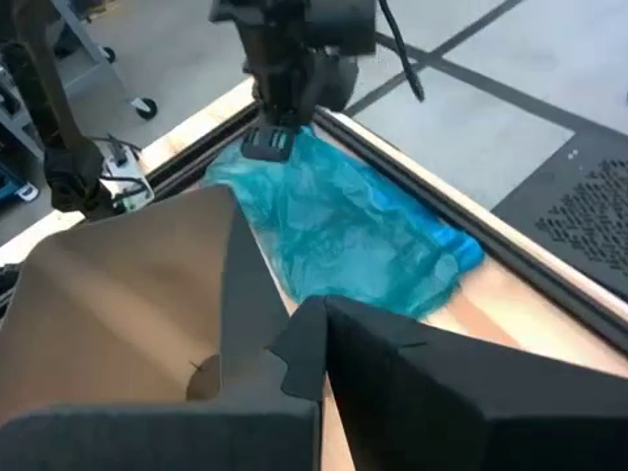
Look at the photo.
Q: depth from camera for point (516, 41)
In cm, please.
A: About 189.4 cm
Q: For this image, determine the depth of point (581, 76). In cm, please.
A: About 165.4 cm
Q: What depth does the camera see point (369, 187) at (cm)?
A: About 55.5 cm
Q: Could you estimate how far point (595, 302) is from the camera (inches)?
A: About 15.8 in
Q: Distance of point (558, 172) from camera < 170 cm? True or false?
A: True
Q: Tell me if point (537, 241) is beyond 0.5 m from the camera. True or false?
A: True
